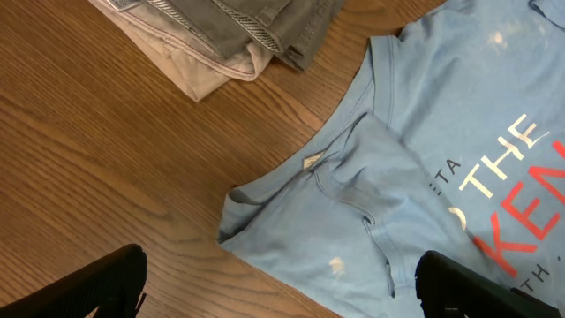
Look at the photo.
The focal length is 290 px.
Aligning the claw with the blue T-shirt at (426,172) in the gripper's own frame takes 14.0 centimeters to the right and 6.2 centimeters down.
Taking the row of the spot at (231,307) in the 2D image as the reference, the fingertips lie above it.
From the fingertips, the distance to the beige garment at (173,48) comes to 22.3 centimeters.
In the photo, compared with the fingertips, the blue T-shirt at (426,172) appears higher.
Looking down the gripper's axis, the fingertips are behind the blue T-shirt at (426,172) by 17.4 centimeters.
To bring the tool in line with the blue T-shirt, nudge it right.
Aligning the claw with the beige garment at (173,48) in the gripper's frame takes 9.6 centimeters to the left and 5.0 centimeters up.
